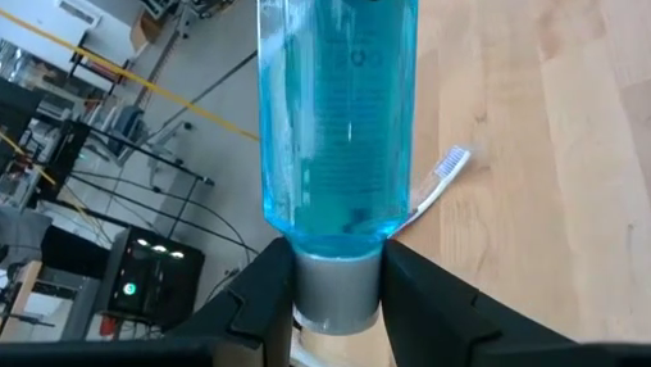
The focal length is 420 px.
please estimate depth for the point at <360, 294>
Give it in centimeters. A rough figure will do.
10 centimeters
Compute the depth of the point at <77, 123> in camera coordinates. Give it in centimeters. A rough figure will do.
229 centimeters
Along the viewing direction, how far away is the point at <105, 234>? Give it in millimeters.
2687 millimeters
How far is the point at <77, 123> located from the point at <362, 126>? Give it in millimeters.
2653 millimeters
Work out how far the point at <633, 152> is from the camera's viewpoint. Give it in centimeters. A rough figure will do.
27 centimeters
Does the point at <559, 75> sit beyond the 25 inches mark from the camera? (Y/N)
N
